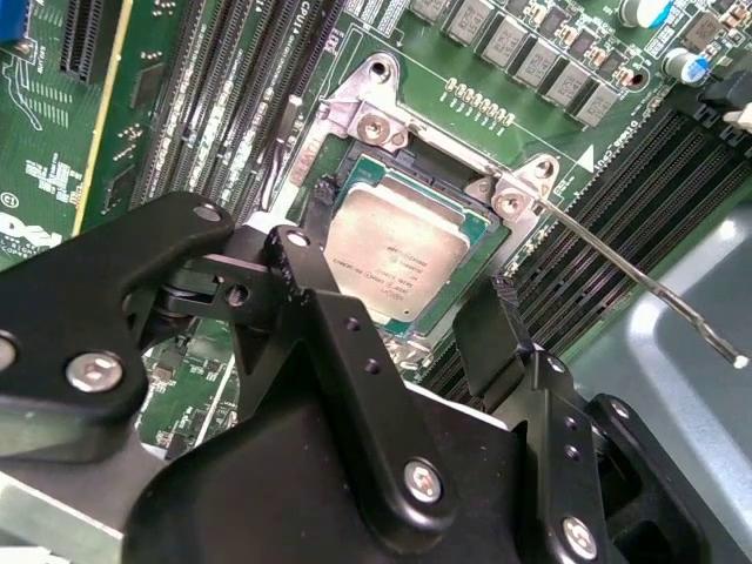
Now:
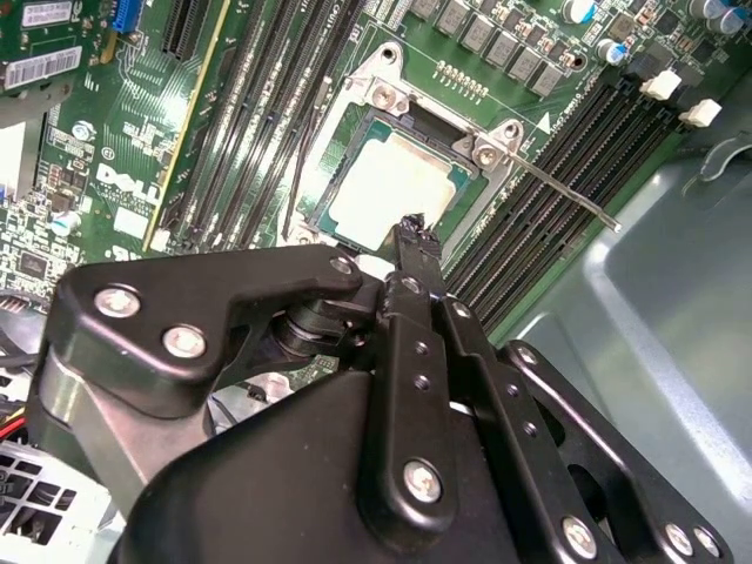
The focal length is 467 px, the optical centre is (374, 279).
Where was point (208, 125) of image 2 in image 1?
[135, 166]
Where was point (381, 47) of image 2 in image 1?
[369, 60]
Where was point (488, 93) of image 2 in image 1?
[514, 121]
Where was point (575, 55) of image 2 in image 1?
[633, 71]
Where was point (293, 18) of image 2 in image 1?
[245, 20]
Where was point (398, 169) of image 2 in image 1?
[394, 221]
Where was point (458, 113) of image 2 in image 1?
[474, 147]
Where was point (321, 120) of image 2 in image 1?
[289, 157]
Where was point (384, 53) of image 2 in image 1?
[374, 68]
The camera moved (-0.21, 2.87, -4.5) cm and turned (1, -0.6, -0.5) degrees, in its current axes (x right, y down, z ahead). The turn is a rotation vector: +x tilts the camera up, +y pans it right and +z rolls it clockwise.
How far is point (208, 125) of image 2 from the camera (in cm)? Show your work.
Same point in image 1: (135, 166)
Lens distortion: small
With the camera's turn undone = (135, 166) rotated by (-1, 0.6, 0.5) degrees = (143, 173)
Shift in x = 143 - 208 = -65 px
Pixels from centre = 143 - 374 = -231 px
Depth = (focal length * move right - pixels from centre * move ahead) / shift = (467 * (-0.21) - (-231) * (-4.5)) / (-65) = (-98.07 - 1039.5) / (-65) = -1137.57 / (-65) = 17.5 cm
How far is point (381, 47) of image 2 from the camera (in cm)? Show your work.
Same point in image 1: (369, 60)
Lens distortion: small
With the camera's turn undone = (369, 60) rotated by (-1, 0.6, 0.5) degrees = (376, 70)
Shift in y = 70 - 47 = 23 px
Pixels from centre = 70 - 279 = -209 px
Depth = (focal length * move down - pixels from centre * move ahead) / shift = (467 * 2.87 - (-209) * (-4.5)) / 23 = (1340.29 - 940.5) / 23 = 399.79 / 23 = 17.4 cm
